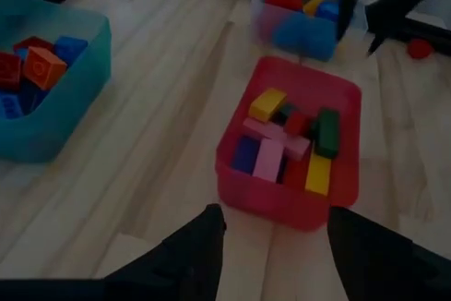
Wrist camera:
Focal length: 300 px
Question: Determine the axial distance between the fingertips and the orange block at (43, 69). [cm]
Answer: 22.3 centimetres

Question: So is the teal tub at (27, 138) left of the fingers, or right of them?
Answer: left

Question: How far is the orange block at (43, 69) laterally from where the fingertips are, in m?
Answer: 0.225 metres left

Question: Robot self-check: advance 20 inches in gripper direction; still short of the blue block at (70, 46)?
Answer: no

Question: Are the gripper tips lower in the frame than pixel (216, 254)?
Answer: no

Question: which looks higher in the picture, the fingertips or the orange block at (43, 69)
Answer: the orange block at (43, 69)

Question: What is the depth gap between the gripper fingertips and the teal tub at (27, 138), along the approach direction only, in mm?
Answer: 148 millimetres

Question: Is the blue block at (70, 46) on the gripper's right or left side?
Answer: left

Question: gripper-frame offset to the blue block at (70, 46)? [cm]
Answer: 22.1 centimetres left, 7.2 centimetres up, 27.3 centimetres forward

